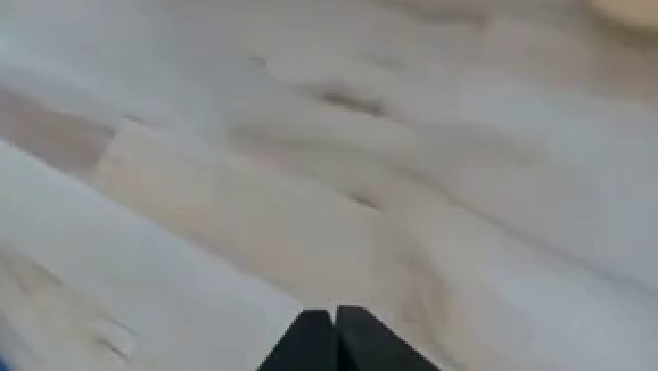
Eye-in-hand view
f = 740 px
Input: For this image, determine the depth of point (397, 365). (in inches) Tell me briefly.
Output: 3.4 in.
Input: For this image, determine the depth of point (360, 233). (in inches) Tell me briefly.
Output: 11.0 in.
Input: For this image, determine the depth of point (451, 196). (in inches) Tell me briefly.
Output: 10.6 in.
